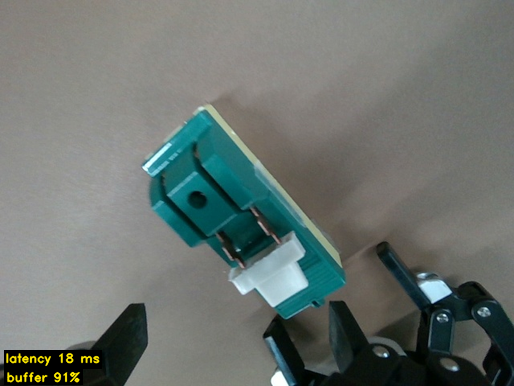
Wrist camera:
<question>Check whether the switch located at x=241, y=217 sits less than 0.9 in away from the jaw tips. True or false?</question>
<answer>False</answer>
